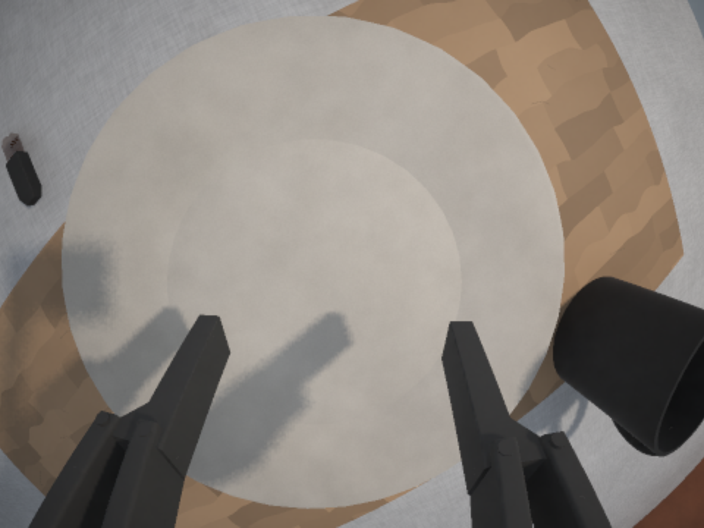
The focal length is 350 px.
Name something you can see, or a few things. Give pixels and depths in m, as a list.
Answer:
- plug [21, 170]: 0.130 m
- mug [644, 360]: 0.127 m
- plate [314, 251]: 0.166 m

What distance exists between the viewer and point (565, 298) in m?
0.195

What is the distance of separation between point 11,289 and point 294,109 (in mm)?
213

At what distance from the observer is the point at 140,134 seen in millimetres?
133

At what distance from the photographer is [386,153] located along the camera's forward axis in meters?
0.161

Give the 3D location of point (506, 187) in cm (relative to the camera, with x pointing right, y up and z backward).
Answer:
(7.7, 3.8, -16.0)

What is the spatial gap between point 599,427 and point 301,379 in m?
0.261

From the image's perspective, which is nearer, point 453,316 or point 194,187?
point 194,187

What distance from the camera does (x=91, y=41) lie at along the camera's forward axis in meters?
0.132

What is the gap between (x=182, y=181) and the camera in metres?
0.149

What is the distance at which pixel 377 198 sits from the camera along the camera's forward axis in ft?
0.541

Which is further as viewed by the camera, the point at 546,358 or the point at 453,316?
the point at 546,358

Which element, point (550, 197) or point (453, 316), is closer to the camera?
point (550, 197)

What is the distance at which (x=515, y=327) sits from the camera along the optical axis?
6.97 inches

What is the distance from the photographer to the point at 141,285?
0.155 m

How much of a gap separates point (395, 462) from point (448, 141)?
180 mm

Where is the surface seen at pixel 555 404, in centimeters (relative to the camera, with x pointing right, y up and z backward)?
(14.9, -10.3, -21.4)

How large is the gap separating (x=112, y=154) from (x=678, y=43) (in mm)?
429
